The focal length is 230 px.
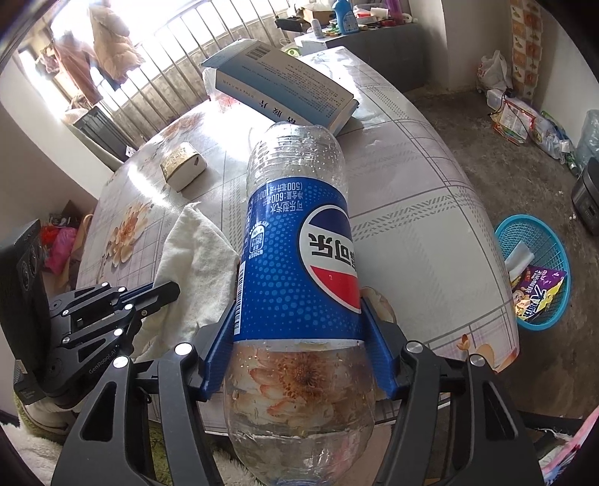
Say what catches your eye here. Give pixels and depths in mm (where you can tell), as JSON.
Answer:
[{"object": "bottle", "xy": [297, 239], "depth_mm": 96}, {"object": "blue basket", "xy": [535, 269]}]

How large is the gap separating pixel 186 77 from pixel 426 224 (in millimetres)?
2518

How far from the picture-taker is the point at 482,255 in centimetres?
12.1

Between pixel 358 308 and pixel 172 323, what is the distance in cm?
16.6

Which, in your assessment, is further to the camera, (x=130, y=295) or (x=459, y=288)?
(x=130, y=295)

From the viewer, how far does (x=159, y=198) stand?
0.956 ft

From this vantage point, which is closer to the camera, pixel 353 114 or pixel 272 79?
pixel 272 79

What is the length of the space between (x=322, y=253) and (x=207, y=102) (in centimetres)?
50.2

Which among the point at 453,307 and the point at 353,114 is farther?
the point at 353,114

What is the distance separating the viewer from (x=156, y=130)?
1984 millimetres

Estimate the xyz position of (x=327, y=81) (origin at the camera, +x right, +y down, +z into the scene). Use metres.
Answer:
(0.031, -0.175, 0.195)

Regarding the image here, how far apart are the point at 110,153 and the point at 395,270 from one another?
1866 mm

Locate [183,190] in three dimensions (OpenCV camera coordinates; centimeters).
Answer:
(-15.1, -7.5, 27.2)

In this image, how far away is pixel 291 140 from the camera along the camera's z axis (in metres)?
0.133

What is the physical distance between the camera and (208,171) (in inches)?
10.63

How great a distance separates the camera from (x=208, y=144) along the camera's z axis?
12.12 inches

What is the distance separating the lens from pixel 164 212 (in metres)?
0.268

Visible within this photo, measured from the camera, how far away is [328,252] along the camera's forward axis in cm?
9.6
